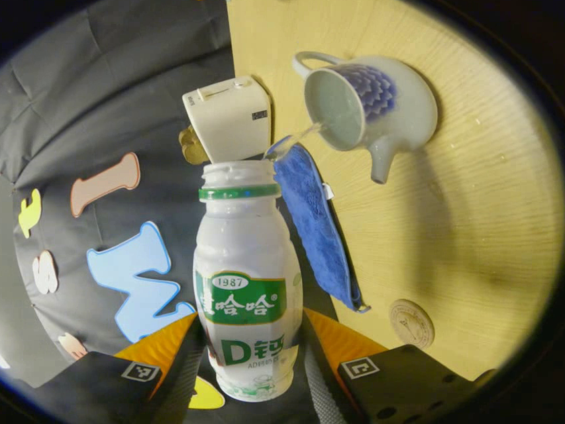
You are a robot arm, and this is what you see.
Could you tell me how far apart the spot at pixel [138, 317] and the spot at pixel [106, 206] really are? Answer in a sentence. I'd say 0.428 m.
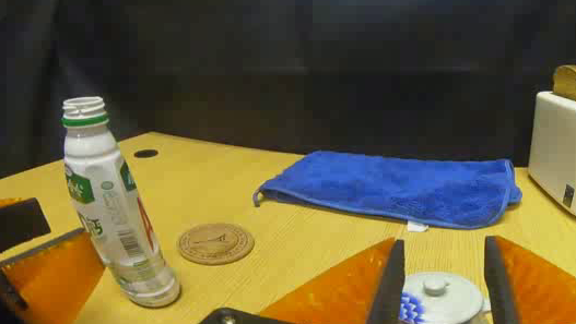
Could you tell me how far apart the spot at pixel [444, 154] and the spot at pixel [571, 289] really are? Answer in a sentence. I'd say 0.572 m.
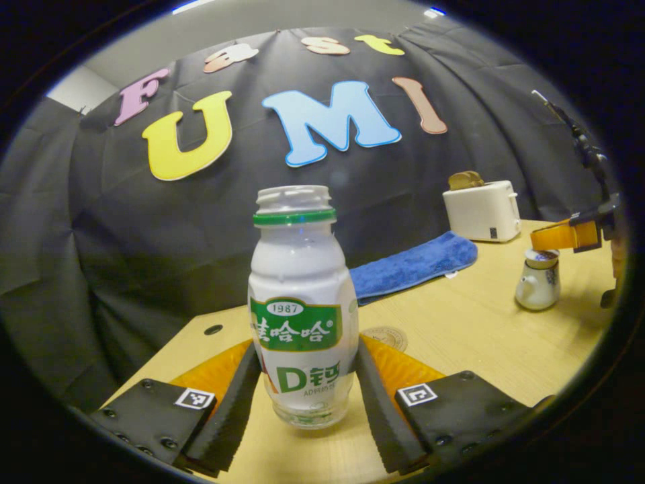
Could you tell me how far apart the coaster @ [385, 334] and the spot at pixel [420, 258] really are? Answer in a sentence. I'd say 0.252 m.
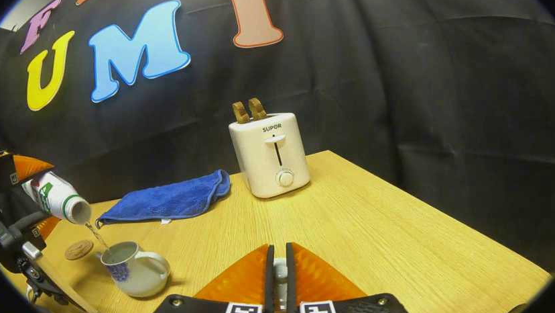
Could you tell me how far apart the teapot @ [136, 269] and the spot at pixel [240, 180] really are? Answer in a sentence. I'd say 0.434 m.
